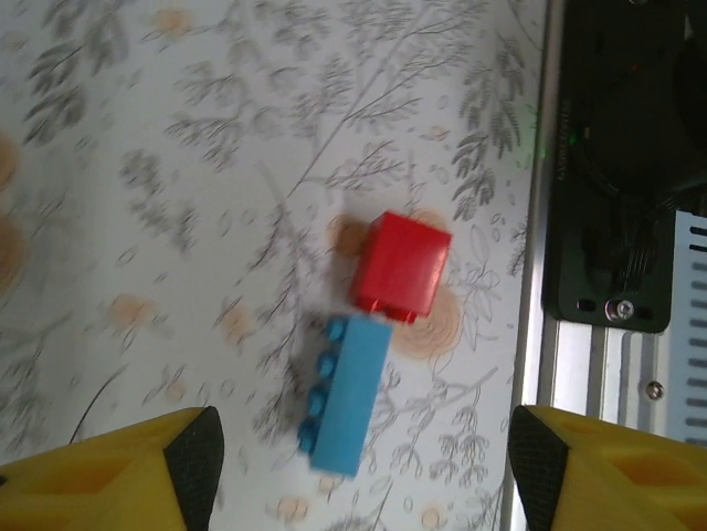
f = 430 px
my fingertips and the small red plastic brick near (400, 267): how far apart? Spell it out. Ninety-six millimetres.
